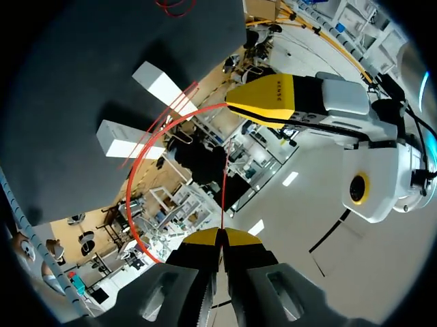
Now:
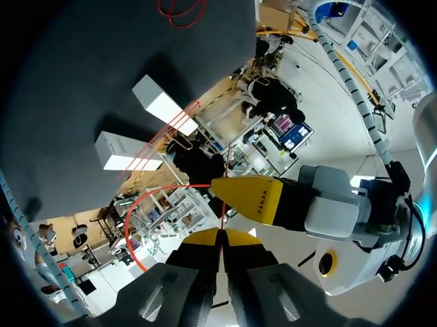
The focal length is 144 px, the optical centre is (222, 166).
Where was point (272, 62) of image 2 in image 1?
[263, 52]
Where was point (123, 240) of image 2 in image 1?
[132, 243]
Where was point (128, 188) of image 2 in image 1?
[132, 190]
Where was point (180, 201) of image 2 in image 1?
[185, 200]
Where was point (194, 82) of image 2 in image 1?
[191, 68]
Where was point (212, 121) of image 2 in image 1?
[210, 115]
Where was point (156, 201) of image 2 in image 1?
[161, 202]
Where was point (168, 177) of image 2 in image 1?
[171, 176]
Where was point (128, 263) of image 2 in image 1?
[139, 267]
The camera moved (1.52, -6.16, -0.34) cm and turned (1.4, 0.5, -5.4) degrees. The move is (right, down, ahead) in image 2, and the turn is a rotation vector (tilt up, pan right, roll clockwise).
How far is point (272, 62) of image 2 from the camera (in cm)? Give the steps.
Match in image 1: (263, 52)
Lens distortion: too large to triangulate
Depth by eye ≈ 201.7 cm
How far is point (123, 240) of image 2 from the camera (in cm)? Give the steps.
Match in image 1: (132, 243)
Lens distortion: too large to triangulate
Depth by eye ≈ 173.7 cm
